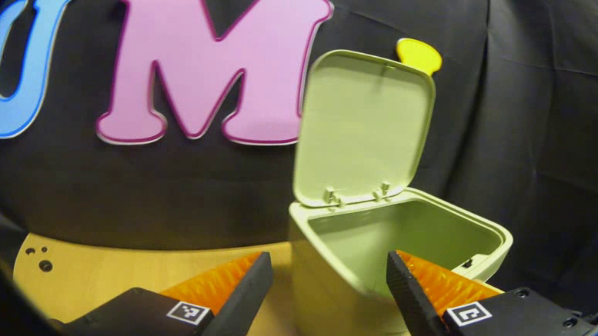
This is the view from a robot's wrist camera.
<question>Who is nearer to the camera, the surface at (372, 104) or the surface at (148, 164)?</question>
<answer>the surface at (372, 104)</answer>
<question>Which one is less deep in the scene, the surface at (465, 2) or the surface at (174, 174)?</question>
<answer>the surface at (174, 174)</answer>
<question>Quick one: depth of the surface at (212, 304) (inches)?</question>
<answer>3.6 inches</answer>
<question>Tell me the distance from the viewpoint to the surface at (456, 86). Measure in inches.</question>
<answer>23.8 inches</answer>
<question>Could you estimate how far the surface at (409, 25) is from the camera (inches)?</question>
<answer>17.7 inches</answer>
